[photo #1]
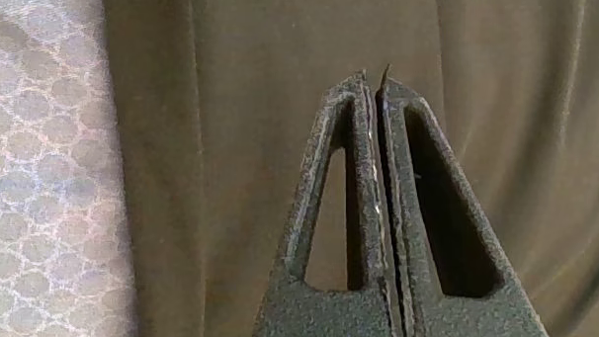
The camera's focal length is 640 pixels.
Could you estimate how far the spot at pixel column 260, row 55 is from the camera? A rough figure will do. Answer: 0.16 m
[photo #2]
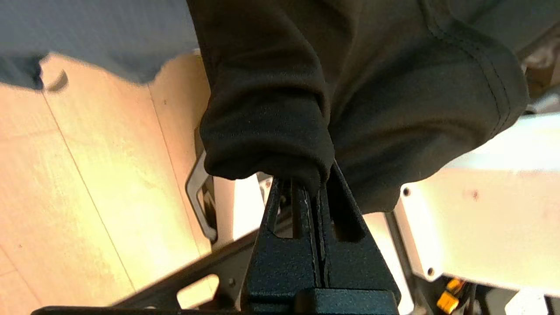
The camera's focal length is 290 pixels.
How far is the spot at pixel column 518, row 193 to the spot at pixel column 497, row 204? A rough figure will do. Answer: 0.02 m
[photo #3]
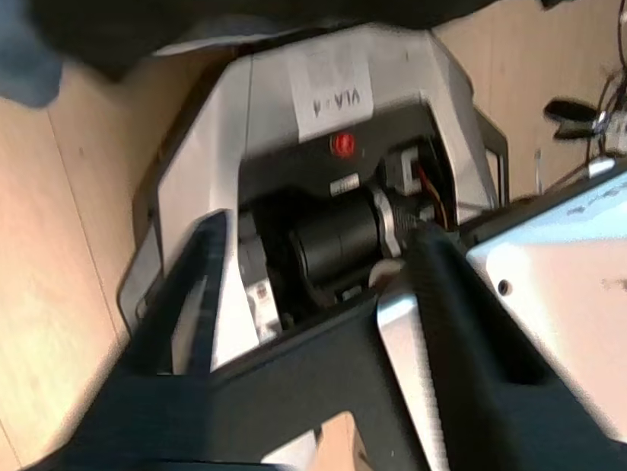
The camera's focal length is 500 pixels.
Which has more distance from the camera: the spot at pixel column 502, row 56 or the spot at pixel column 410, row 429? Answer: The spot at pixel column 502, row 56
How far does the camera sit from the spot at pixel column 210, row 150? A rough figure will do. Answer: 0.54 m
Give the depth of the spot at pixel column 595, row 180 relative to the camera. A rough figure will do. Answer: 0.37 m
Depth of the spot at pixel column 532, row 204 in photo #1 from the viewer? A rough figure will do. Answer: 0.22 m
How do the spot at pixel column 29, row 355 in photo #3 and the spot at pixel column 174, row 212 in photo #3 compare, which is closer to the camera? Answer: The spot at pixel column 174, row 212 in photo #3
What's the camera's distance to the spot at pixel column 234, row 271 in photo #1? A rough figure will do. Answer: 0.17 m
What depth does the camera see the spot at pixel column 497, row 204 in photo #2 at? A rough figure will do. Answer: 0.23 m
